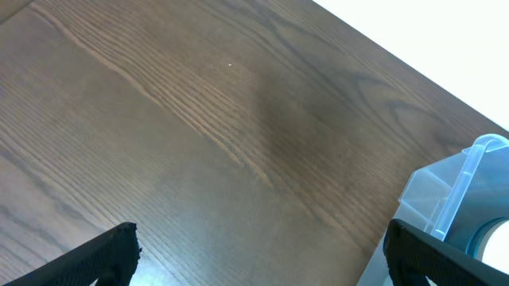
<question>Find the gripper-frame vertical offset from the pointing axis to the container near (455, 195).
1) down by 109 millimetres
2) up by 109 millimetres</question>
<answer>1) down by 109 millimetres</answer>
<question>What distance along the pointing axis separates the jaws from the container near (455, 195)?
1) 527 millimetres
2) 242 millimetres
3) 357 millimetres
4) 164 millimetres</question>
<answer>4) 164 millimetres</answer>
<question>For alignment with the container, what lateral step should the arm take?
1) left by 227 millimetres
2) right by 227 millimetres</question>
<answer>2) right by 227 millimetres</answer>
